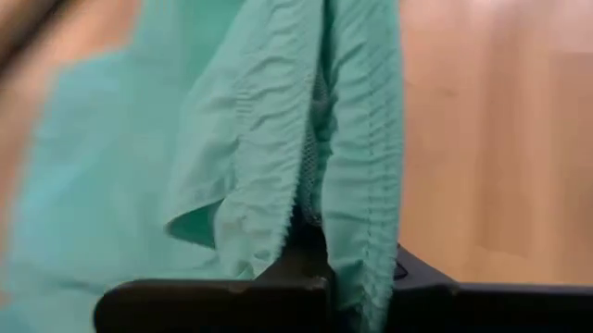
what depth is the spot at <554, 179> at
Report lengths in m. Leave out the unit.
0.200
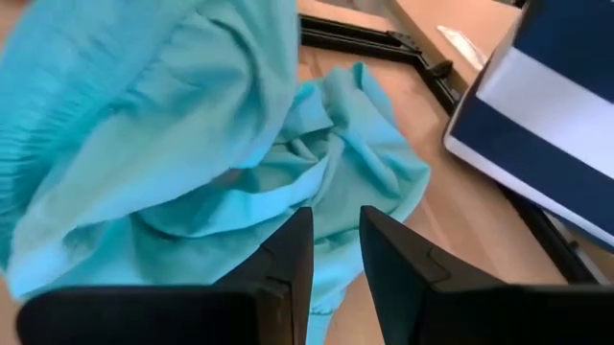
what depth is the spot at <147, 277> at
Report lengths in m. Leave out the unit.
0.214
